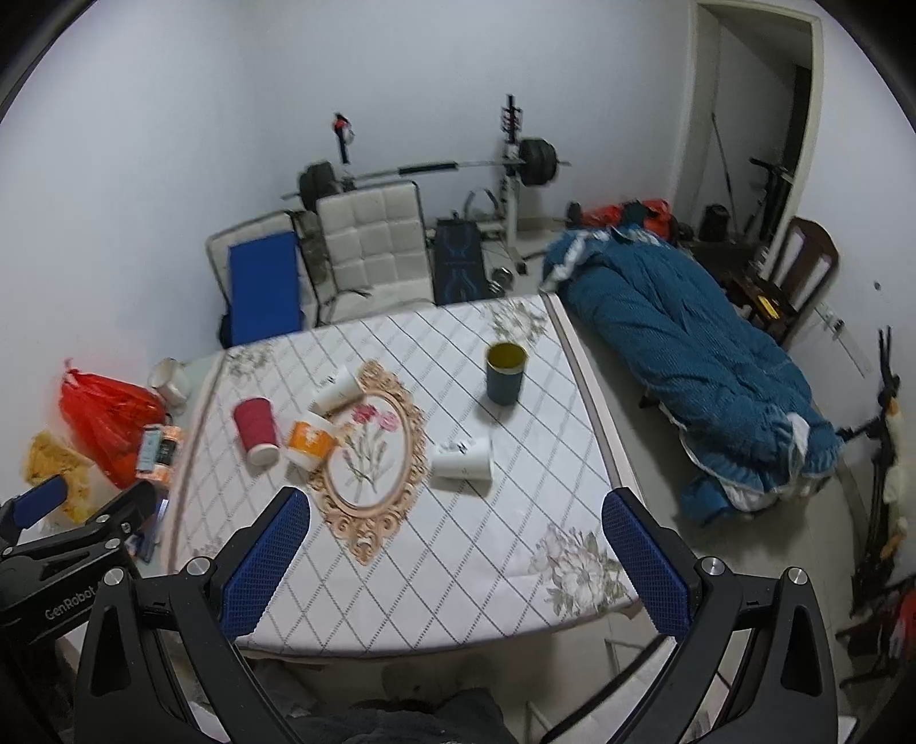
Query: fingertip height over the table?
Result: 16.3 inches.
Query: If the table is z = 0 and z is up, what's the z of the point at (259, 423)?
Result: 2.5 inches.
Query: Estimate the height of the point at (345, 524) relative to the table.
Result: 0.0 inches.
